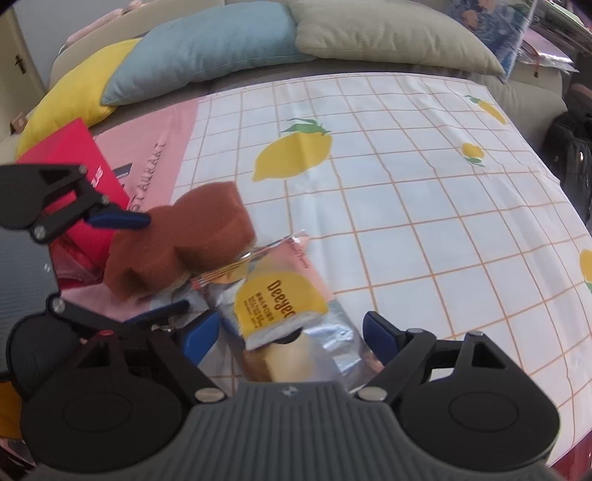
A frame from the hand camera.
distance from camera to the cushions located at (x=207, y=48) in millimeters? Answer in JSON. -> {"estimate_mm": 393}
Depth estimate for the lemon-print cloth located at (x=406, y=177), please. Report lengths in millimeters. Answer in JSON. -> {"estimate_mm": 242}
With point (x=288, y=293) as zero, what's the depth of point (x=303, y=204) in millimeters? Answer in JSON. -> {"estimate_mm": 85}
What's the camera depth reading for point (x=390, y=303) in millimeters? Answer in JSON. -> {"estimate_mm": 178}
In this picture, how far from the camera is point (x=331, y=44) in millimeters? Answer in JSON. -> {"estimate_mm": 380}
How far into the scene is point (x=479, y=205), counting from the camera in millimeters? Answer in JSON. -> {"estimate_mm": 214}
How far does point (x=302, y=89) lie from the point of view of this shot in millimeters? Answer in JSON. -> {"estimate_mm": 365}
